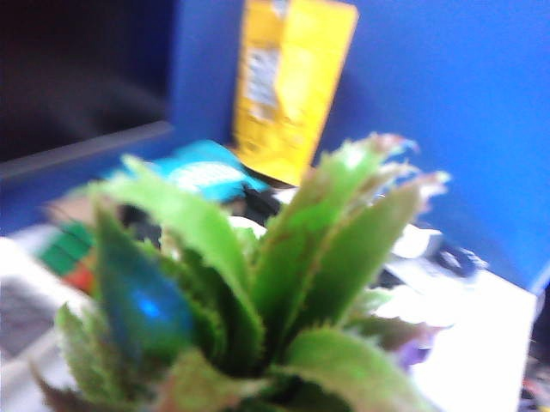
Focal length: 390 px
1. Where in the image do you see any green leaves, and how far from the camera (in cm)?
(284,275), 9.0 centimetres
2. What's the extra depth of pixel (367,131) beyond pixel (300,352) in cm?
It's 58.0 centimetres deeper.
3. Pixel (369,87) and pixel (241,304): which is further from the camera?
Pixel (369,87) is farther.
